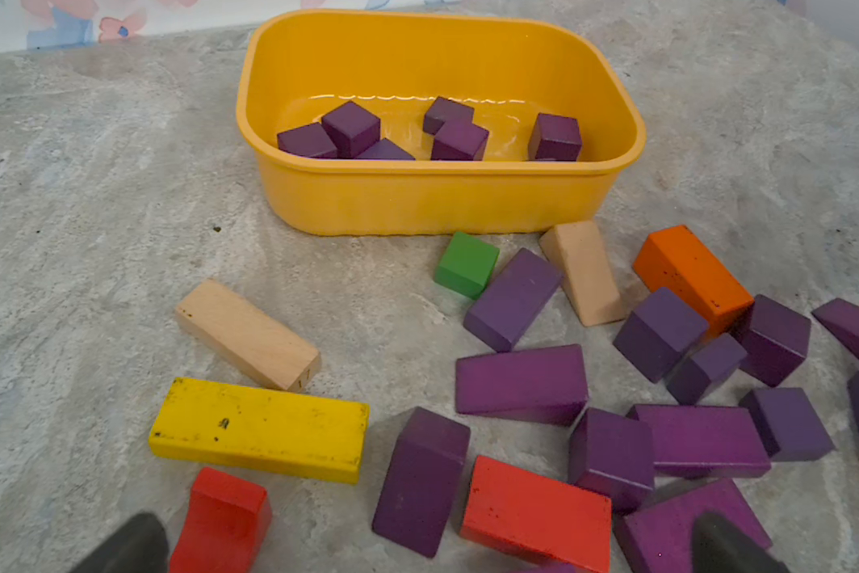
Checking alignment with the red block at column 212, row 554: does the arm go left or right? Reply in plain English.
Left.
Lateral offset direction of the yellow bar at column 240, row 426 relative to the TCP: left or right? Reply in plain English.
It's left for the yellow bar at column 240, row 426.
The yellow storage bin at column 325, row 59 right of the gripper? Return a boolean.
false
How much do I need to move up or down, in my own frame, to center the gripper on the yellow storage bin at column 325, row 59? Reply in plain English.
Moving 0.8 cm up aligns it.
Based on the hand-eye camera, up or down to aim at the red block at column 212, row 554? Reply in plain English.
Direction: down.
